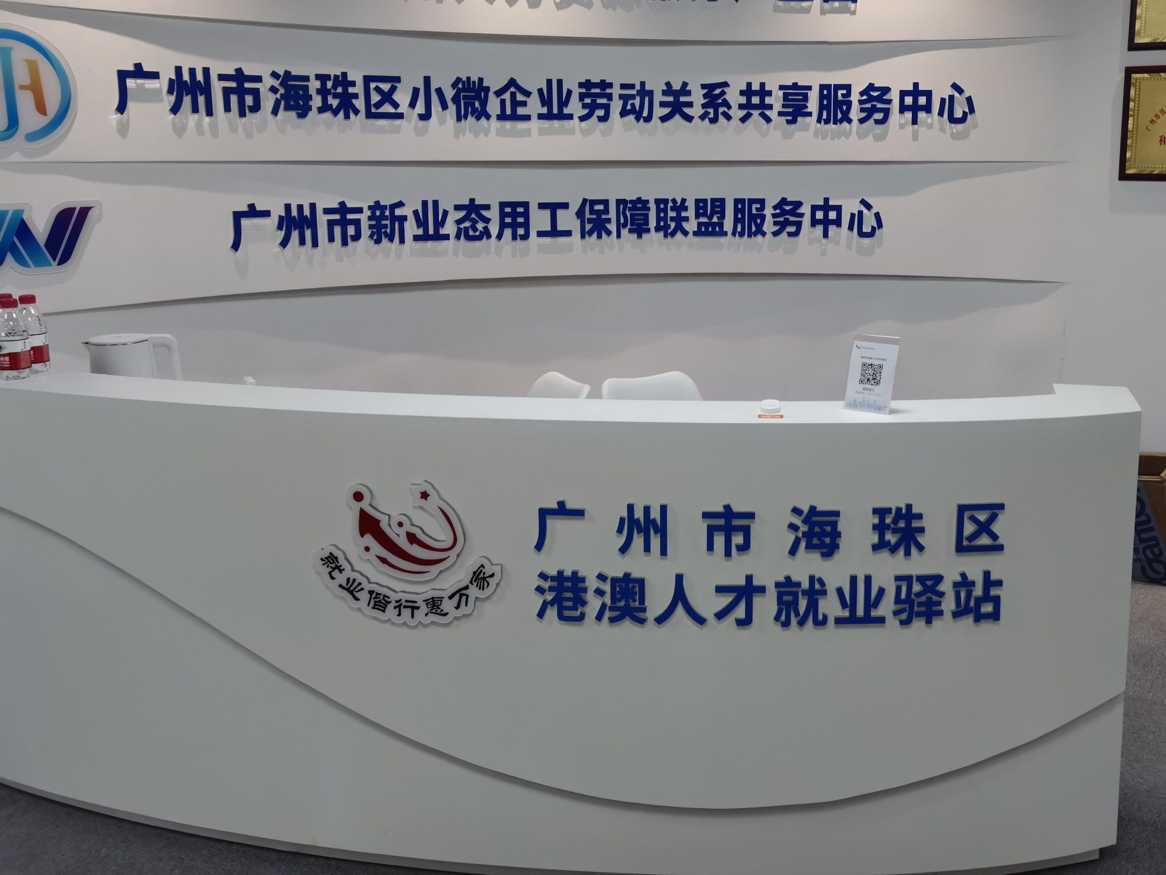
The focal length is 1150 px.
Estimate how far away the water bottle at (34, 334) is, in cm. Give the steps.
Opposite edges: (25, 293), (45, 372)
Real span ≈ 18.2 cm
Apparent span = √((45 − 25)² + (372 − 293)²) = 81 px
Depth = focal length × real span ÷ apparent span = 1150 × 18.2 ÷ 81 = 258.4 cm
